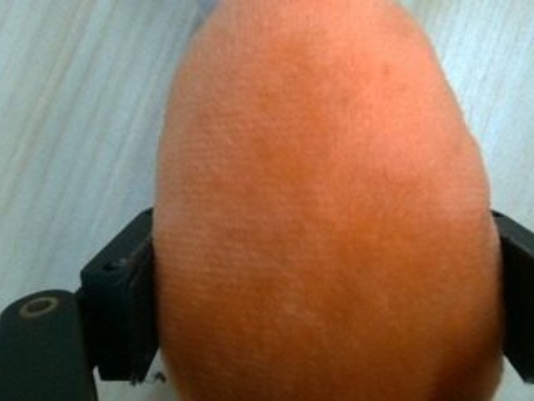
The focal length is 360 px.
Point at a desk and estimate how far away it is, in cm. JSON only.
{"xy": [22, 126], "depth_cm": 11.1}
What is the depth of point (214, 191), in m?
0.06
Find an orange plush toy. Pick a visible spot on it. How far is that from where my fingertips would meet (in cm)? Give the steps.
Where the fingertips would meet: at (316, 224), depth: about 11.4 cm
Orange plush toy: at (324, 209), depth: about 5.9 cm
Forward = object depth - fingertip depth = 5.9 - 11.4 = -5.5 cm
Right of the fingertips: about -0.3 cm
Down from the fingertips: about -0.6 cm
Straight-line distance = sqrt(forward^2 + right^2 + down^2) = sqrt((-5.5)^2 + (-0.3)^2 + (-0.6)^2) = 5.5 cm
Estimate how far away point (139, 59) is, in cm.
11.2
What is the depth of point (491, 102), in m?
0.12
